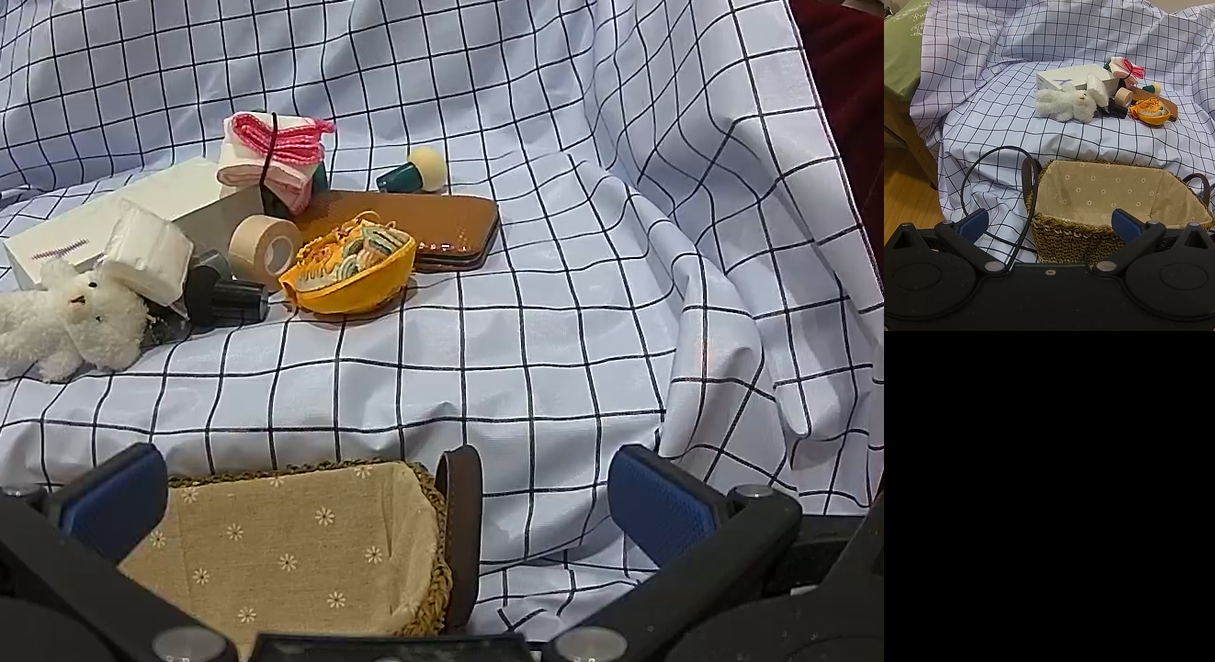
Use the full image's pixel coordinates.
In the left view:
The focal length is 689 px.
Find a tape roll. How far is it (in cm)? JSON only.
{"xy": [265, 245], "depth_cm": 43.9}
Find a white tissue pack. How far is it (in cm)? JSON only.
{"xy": [148, 253], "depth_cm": 39.6}
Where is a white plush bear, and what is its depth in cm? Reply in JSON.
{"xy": [60, 325], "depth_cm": 37.6}
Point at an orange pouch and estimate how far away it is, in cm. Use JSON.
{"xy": [350, 266], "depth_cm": 38.2}
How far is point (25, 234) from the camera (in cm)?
45.4
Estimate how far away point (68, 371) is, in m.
0.384
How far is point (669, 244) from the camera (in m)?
0.380
